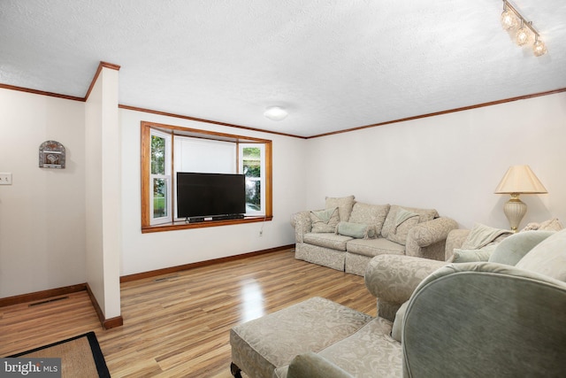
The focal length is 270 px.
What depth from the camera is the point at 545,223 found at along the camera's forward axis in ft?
8.02

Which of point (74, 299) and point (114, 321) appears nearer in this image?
point (114, 321)

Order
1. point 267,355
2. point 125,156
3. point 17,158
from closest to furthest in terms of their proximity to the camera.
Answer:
point 267,355, point 17,158, point 125,156

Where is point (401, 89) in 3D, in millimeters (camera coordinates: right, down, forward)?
(1350, -1124, 3105)

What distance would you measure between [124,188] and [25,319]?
167cm

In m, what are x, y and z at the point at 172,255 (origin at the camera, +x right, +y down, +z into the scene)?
(-1.65, 0.99, 4.07)

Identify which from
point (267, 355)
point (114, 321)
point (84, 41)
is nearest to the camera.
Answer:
point (267, 355)

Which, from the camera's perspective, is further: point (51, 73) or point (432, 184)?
point (432, 184)

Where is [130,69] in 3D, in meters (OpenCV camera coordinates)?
(-1.42, -1.11, 2.55)

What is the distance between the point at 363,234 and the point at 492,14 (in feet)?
9.86

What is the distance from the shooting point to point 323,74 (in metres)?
2.68

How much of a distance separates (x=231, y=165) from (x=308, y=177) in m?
1.71

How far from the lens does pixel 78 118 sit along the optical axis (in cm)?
340

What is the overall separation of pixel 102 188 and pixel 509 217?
4322 mm

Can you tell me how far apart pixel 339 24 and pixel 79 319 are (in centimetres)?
344

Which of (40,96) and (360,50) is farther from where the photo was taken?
(40,96)

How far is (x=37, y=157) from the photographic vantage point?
3143mm

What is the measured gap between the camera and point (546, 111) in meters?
3.22

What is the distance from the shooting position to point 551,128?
3.19m

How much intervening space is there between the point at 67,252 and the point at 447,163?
5.18 m

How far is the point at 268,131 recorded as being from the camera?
5.25 m

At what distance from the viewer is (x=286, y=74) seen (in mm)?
2668

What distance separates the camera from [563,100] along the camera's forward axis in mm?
3117
